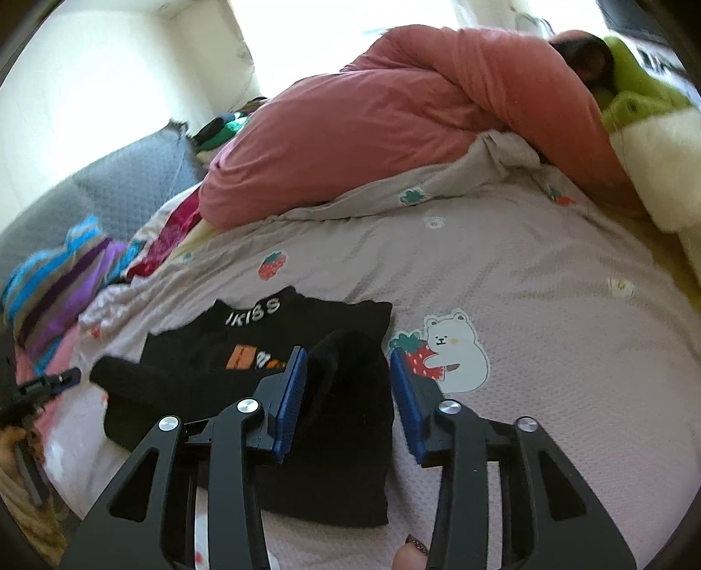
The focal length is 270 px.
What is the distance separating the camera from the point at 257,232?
584mm

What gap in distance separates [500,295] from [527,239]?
0.344 feet

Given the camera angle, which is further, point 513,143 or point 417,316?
point 513,143

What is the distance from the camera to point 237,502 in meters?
0.04

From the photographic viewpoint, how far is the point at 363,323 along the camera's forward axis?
275 millimetres

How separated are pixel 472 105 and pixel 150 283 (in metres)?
0.86

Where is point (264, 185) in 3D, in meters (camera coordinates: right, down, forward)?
(-0.172, -0.202, 0.500)

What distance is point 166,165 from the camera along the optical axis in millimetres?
1293

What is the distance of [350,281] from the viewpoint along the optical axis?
1.148 ft

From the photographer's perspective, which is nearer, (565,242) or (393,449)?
(393,449)

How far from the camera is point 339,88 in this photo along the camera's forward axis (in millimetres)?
386

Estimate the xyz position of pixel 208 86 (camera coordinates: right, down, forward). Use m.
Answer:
(-1.523, -2.146, 2.020)

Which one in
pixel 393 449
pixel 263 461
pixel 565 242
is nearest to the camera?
pixel 263 461

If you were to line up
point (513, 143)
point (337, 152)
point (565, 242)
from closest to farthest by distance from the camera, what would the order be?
point (565, 242) → point (513, 143) → point (337, 152)

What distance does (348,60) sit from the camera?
6.087 ft

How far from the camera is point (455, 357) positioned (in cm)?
22.0

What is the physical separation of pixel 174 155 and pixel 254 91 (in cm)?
131.3

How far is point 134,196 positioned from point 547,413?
168.4 cm

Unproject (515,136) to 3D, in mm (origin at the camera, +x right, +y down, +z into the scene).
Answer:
(268, -242, 328)

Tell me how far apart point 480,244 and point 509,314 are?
0.389 ft

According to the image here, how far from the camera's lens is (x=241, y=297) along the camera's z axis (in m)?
0.42

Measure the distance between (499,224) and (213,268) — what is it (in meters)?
0.53
